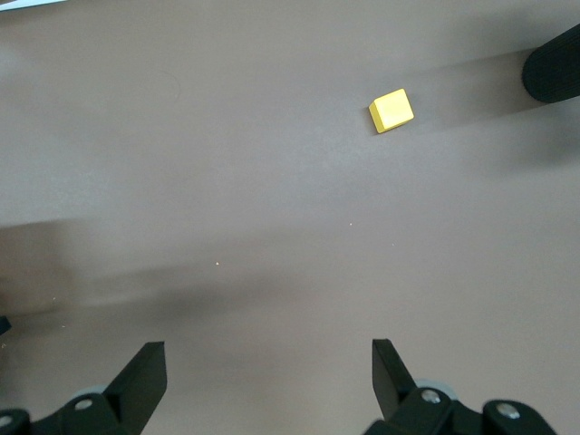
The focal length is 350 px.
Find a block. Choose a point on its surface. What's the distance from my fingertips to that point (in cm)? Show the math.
Where the fingertips would meet: at (269, 346), depth ≈ 16.4 cm
Block: at (391, 110), depth ≈ 54.9 cm
Forward = object depth − fingertip depth = 54.9 − 16.4 = 38.5 cm
Right of the fingertips ≈ 16.6 cm
Down from the fingertips ≈ -23.1 cm
Total distance = √(forward² + right² + down²) = √(38.5² + 16.6² + (-23.1)²) = 47.9 cm
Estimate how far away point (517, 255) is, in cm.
61.1
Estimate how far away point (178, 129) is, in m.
0.604
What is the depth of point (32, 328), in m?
0.649
